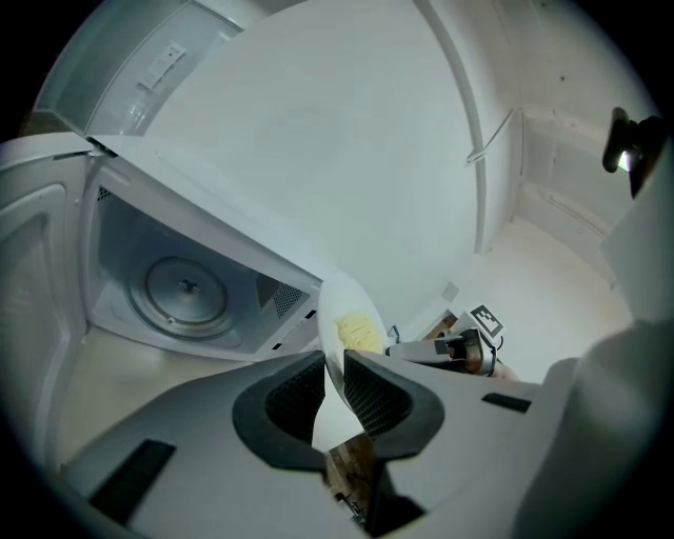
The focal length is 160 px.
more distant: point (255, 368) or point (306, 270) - point (306, 270)
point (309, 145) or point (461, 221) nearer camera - point (309, 145)
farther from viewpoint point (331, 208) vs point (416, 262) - point (416, 262)
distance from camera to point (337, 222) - 24.0 inches
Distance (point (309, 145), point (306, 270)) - 17.3 inches
